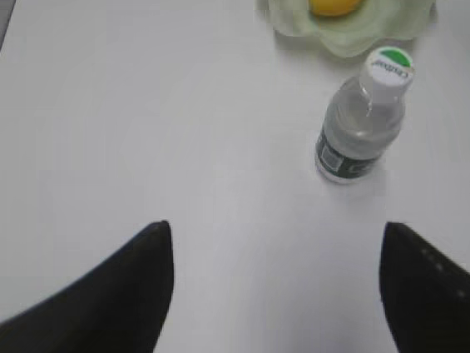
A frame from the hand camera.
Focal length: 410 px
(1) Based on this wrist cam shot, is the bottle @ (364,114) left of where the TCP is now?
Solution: no
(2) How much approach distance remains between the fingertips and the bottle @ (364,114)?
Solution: 18.2 centimeters
